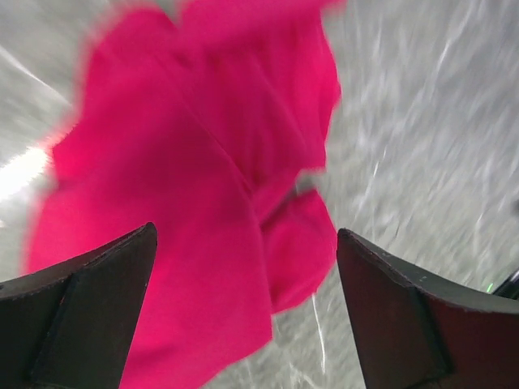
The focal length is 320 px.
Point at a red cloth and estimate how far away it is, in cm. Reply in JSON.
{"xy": [204, 113], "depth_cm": 18.9}
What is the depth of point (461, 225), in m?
0.354
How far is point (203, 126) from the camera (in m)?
0.187
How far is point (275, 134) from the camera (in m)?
0.202
